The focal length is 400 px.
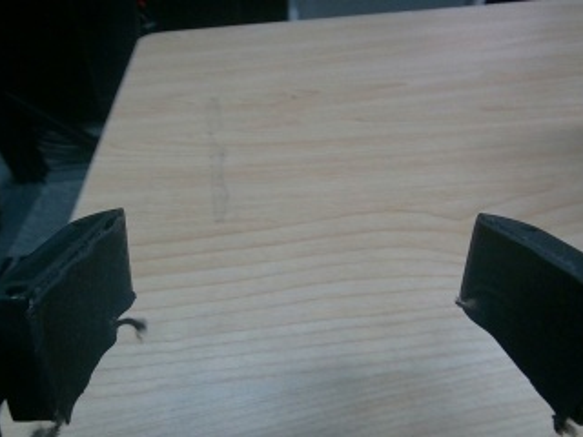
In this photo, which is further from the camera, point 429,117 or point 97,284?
point 429,117

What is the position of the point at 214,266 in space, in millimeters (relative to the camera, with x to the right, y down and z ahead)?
(-36, 22, 181)

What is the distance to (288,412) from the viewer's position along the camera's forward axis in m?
0.132

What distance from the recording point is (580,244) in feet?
0.630

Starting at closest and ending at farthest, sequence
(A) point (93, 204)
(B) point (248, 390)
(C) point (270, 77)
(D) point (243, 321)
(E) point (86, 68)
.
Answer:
(B) point (248, 390), (D) point (243, 321), (A) point (93, 204), (C) point (270, 77), (E) point (86, 68)

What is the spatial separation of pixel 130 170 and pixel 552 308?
0.745 ft

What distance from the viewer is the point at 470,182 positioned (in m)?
0.228

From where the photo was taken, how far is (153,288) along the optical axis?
0.171 meters

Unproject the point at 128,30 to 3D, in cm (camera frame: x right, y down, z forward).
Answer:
(-44.6, -51.5, 104.2)

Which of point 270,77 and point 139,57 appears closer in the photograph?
point 270,77

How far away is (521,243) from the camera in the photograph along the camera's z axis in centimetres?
8.4

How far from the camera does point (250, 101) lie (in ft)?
1.021

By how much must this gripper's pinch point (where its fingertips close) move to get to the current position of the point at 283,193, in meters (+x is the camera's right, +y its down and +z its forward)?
(-0.006, -0.021, 0.108)

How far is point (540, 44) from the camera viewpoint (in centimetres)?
39.0

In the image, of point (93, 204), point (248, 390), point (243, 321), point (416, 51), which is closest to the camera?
point (248, 390)

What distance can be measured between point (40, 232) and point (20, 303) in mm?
1189

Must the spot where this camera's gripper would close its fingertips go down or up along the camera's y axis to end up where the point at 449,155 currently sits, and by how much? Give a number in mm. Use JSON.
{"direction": "up", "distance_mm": 46}

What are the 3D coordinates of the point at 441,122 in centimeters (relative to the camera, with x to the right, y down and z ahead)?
(10.2, -6.6, 27.9)

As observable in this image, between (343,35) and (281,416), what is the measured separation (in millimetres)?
395

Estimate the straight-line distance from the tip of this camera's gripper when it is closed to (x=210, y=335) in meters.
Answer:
0.065

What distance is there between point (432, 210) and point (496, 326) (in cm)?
12.5

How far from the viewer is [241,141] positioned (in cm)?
26.5

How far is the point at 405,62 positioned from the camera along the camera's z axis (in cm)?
36.4

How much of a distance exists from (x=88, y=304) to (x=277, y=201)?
0.147 m

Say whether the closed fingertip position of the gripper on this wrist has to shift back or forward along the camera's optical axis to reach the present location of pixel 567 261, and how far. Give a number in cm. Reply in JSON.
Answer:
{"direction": "back", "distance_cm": 3.6}

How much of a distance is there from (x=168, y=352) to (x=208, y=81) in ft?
0.853
